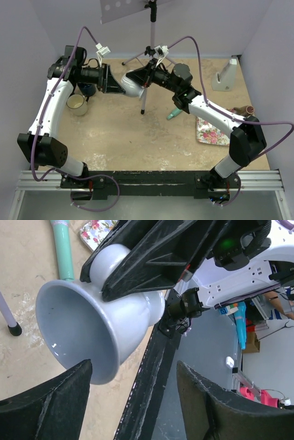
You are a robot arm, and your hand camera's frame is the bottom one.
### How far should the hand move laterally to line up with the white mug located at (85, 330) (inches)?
1.8 left

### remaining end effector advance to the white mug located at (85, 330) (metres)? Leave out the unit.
0.037

